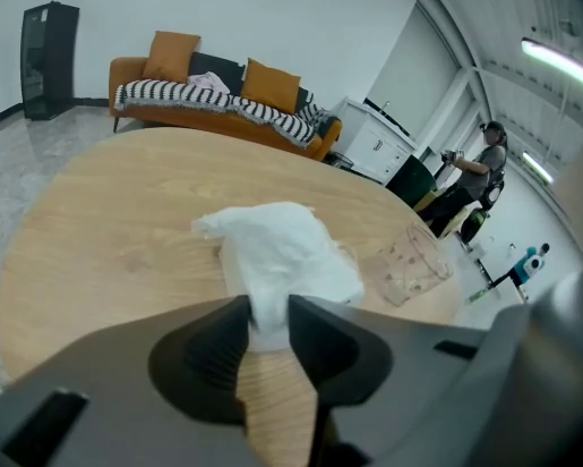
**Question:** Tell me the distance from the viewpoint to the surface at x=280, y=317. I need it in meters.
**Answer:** 0.108 m

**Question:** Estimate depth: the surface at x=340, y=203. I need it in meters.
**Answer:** 0.350 m

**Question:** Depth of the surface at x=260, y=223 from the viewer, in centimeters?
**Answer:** 11.9 cm

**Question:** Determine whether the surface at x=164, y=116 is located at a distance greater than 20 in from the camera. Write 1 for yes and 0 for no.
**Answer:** 1

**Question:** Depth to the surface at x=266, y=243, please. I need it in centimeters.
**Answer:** 12.0 cm

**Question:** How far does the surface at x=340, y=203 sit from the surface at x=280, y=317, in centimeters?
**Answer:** 28.9 cm

